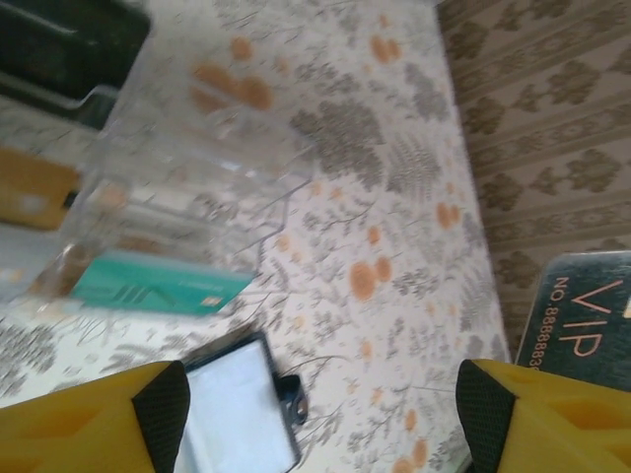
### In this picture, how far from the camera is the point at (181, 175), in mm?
265 mm

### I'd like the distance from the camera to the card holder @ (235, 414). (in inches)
9.8 in

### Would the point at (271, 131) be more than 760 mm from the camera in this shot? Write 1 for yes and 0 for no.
0

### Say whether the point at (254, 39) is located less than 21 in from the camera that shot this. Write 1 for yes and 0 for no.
1

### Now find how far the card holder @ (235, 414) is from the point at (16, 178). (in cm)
18.5 cm

